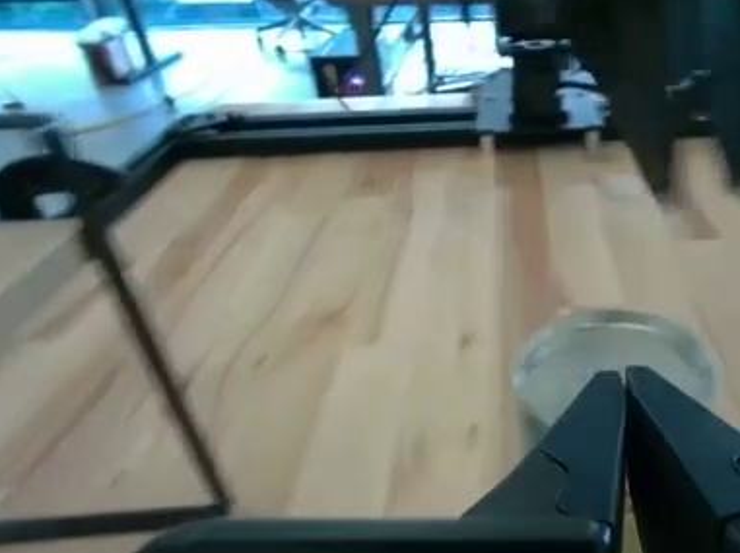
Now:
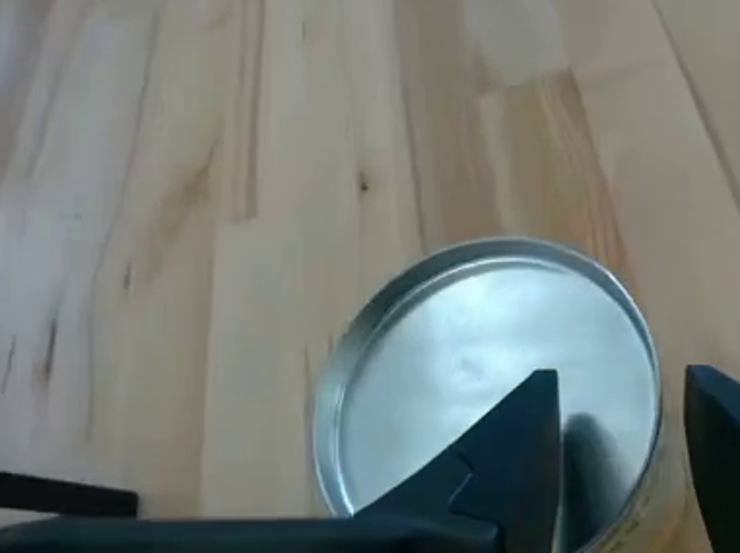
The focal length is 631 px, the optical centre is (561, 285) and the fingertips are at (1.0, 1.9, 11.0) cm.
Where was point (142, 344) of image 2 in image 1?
[265, 402]
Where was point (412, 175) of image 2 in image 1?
[502, 343]
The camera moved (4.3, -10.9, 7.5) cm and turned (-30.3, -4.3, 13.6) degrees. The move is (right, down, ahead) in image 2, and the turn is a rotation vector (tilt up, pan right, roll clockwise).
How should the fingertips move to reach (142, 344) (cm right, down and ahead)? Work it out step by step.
Same point in image 1: (265, 402)
Lens distortion: small
Corrected for the turn = (265, 402) rotated by (30.3, 4.3, -13.6) degrees = (312, 125)
Shift in y = 125 - 344 = -219 px
Pixels from centre = 125 - 285 = -160 px
Depth = (focal length · move down - pixels from centre · move ahead) / shift = (631 · (-10.9) - (-160) · 7.5) / (-219) = (-6877.9 - (-1200)) / (-219) = -5677.9 / (-219) = 25.9 cm
Right of the camera ≈ -17.4 cm
Down from the camera ≈ 2.5 cm
Offset = (right, down, depth) - fingertips = (-17.4, 2.5, 25.9) - (1.0, 1.9, 11.0) = (-18.4, 0.6, 14.9) cm
Between the fingers? no
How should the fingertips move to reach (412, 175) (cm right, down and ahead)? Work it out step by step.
Same point in image 1: (502, 343)
Lens distortion: small
Corrected for the turn = (502, 343) rotated by (30.3, 4.3, -13.6) degrees = (521, 2)
Shift in y = 2 - 175 = -173 px
Pixels from centre = 2 - 285 = -283 px
Depth = (focal length · move down - pixels from centre · move ahead) / shift = (631 · (-10.9) - (-283) · 7.5) / (-173) = (-6877.9 - (-2122.5)) / (-173) = -4755.4 / (-173) = 27.5 cm
Right of the camera = (x - centre x) · depth / focal length = (412 - 561) · 27.5 / 631 = -6.5 cm
Down from the camera = (y - centre y) · depth / focal length = (175 - 285) · 27.5 / 631 = -4.8 cm
Offset = (right, down, depth) - fingertips = (-6.5, -4.8, 27.5) - (1.0, 1.9, 11.0) = (-7.5, -6.7, 16.5) cm
Between the fingers? no
